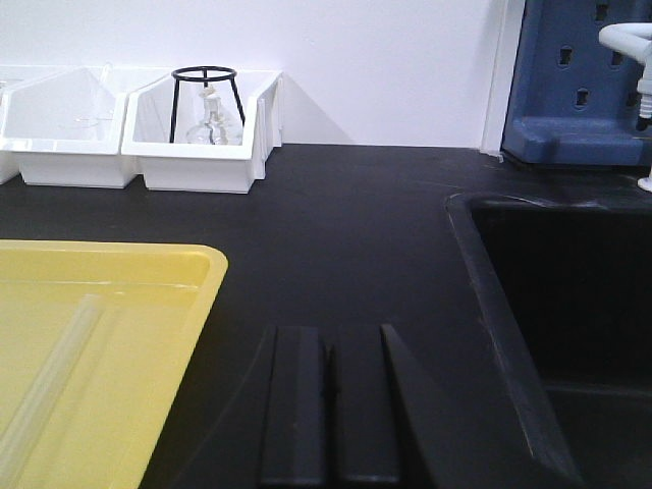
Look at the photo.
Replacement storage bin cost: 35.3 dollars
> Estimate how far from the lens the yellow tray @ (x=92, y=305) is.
about 41.8cm
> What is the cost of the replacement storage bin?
35.3 dollars
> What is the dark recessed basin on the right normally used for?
Washing things and draining water
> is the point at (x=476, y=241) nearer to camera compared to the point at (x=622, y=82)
yes
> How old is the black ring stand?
Can't tell from the photo
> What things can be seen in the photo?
Yellow tray, pale rod, white bins, black ring stand, glass vessel, black countertop, sink, blue pegboard, white tap, dark gripper
